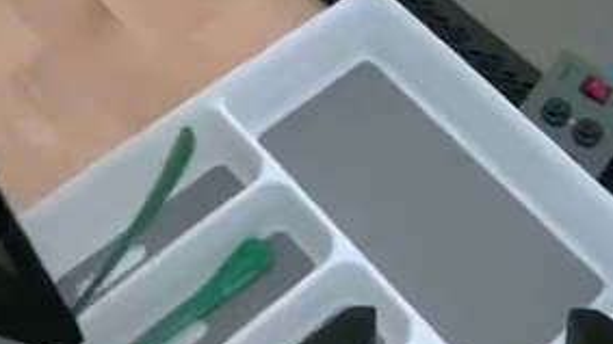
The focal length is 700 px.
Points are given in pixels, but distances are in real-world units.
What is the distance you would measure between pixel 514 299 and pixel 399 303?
79mm

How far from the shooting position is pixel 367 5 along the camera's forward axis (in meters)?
0.43

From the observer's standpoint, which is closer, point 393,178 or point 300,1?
point 393,178

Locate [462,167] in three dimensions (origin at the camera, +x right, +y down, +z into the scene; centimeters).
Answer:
(9.6, -0.3, 42.2)

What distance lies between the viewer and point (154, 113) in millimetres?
459

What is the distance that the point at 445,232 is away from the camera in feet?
1.33

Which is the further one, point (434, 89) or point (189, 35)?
point (189, 35)

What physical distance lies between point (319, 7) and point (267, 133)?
105 mm

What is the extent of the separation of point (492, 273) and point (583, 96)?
1.318 feet

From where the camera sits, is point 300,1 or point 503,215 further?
point 300,1

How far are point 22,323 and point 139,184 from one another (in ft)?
0.43

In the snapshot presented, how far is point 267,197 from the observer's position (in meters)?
0.39

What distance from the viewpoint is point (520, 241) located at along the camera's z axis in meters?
0.40

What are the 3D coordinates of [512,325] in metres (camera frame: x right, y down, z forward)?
(0.116, 0.086, 0.377)

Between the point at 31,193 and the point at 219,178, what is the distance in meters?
0.11

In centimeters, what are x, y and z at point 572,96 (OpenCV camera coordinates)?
(28.3, -8.1, 71.7)

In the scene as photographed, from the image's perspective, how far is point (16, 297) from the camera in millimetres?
283

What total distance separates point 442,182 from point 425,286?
66mm

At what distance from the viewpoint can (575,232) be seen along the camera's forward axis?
0.39m

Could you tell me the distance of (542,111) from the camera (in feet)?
2.32

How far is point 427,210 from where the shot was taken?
0.41m
